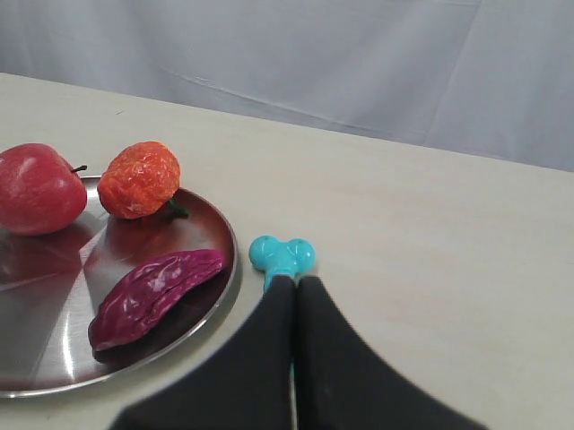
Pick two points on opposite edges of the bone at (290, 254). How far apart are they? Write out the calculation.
Actual size ≈ 5.5 cm
Edges: (254, 266), (313, 248)
Size in pixels = sqrt((313 - 254)^2 + (266 - 248)^2) = 62 px
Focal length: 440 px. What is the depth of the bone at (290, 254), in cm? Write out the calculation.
Distance from the camera = focal length * actual size / size in pixels = 440 * 5.5 / 62 = 39.0 cm
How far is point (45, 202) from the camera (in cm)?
37.6
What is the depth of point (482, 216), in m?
0.52
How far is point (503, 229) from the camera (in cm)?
49.6
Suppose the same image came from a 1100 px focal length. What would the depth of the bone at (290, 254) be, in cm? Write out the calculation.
Distance from the camera = focal length * actual size / size in pixels = 1100 * 5.5 / 62 = 97.6 cm
